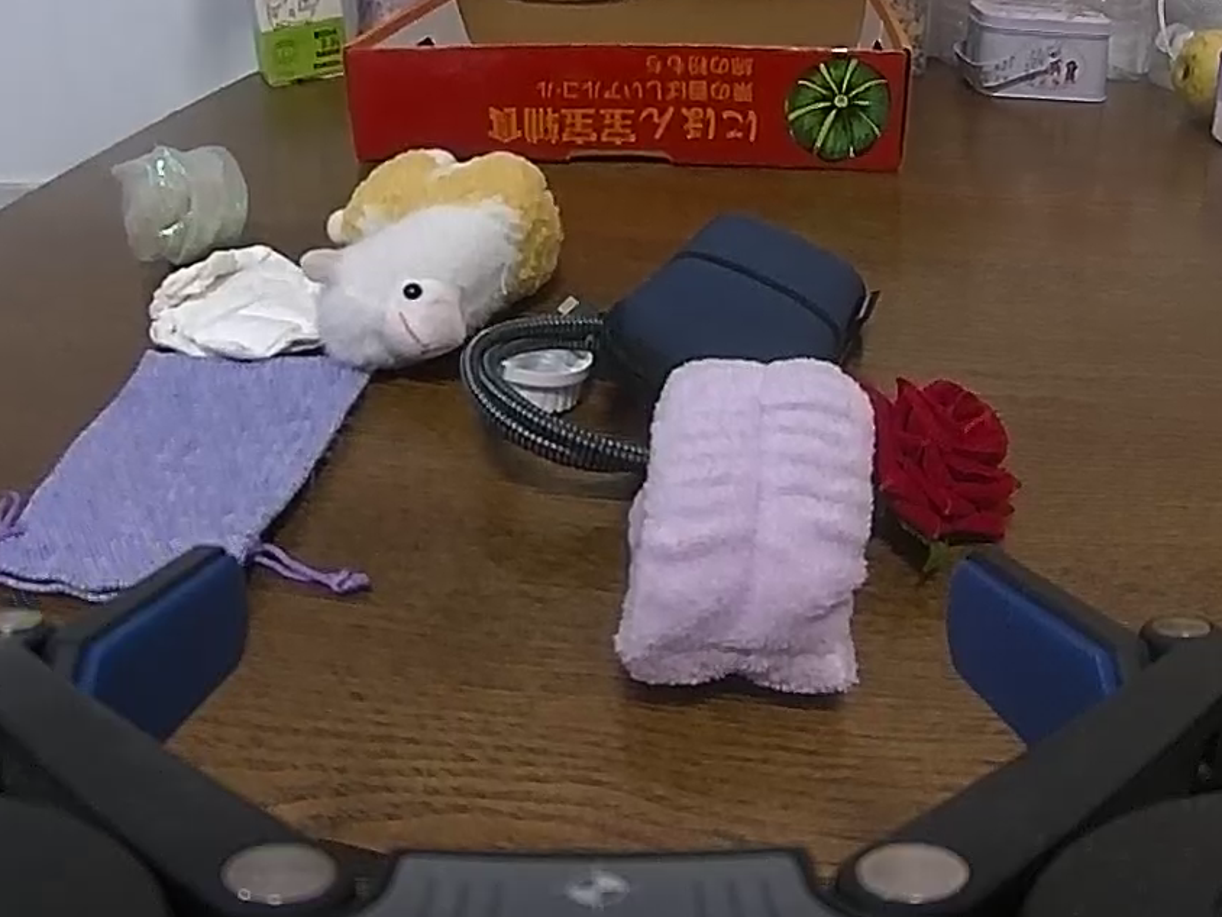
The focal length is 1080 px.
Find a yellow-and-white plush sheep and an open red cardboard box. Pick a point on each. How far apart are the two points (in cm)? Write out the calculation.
Yellow-and-white plush sheep: pixel (440, 251), depth ~ 39.5 cm
Open red cardboard box: pixel (629, 99), depth ~ 59.9 cm
Difference in the image plane ~ 12.1 cm
Depth difference = 59.9 - 39.5 = 20.4 cm
Total distance = sqrt(difference in the image plane**2 + depth difference**2) = sqrt(12.1**2 + 20.4**2) = 23.7 cm
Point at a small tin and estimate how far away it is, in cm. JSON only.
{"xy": [1034, 48], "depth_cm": 73.6}
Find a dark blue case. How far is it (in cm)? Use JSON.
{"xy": [737, 302], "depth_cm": 35.3}
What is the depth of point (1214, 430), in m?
0.341
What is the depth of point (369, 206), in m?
0.456
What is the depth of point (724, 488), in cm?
24.2
